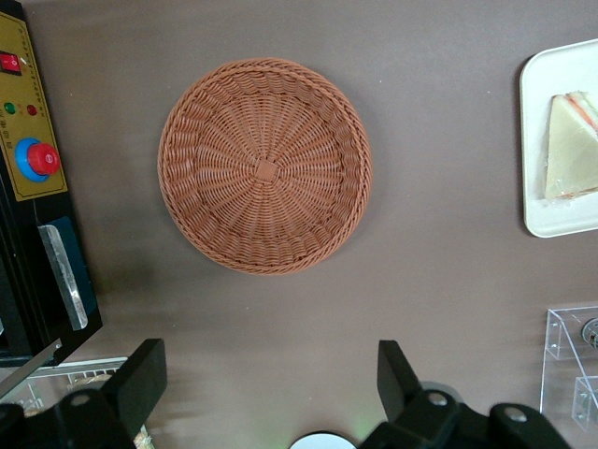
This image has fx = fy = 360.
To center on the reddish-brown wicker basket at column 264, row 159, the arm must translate left.
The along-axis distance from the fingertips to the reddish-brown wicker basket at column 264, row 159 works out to 15.2 in.
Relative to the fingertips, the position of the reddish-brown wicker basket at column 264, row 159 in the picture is higher.
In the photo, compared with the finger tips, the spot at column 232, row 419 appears lower.
